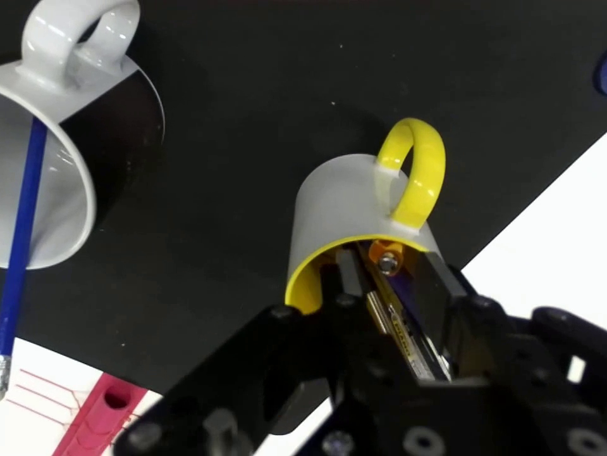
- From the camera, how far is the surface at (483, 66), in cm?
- 25.7 cm
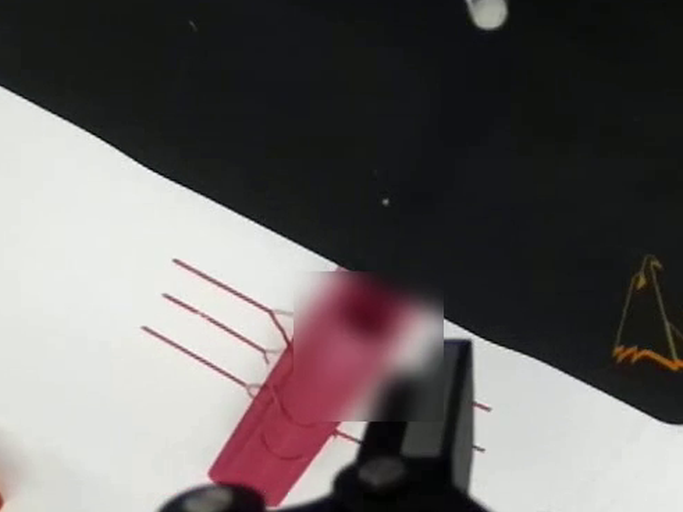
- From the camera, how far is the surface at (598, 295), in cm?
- 42.5 cm
